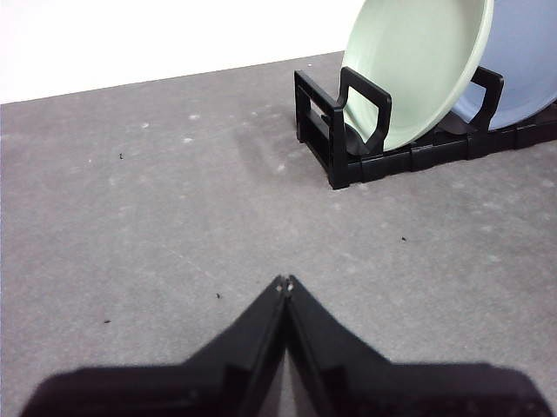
Between the spot at pixel (117, 135) and the spot at pixel (405, 91), the object deeper in the scene is the spot at pixel (117, 135).
Seen from the camera, the spot at pixel (365, 208) lies at a depth of 341 mm.
The picture puts the spot at pixel (154, 214) at a depth of 353 mm.
Between the spot at pixel (386, 201) and the spot at pixel (264, 356), the object deeper in the scene is the spot at pixel (386, 201).
Along the camera's viewing axis, the spot at pixel (212, 36) is 674 mm out.
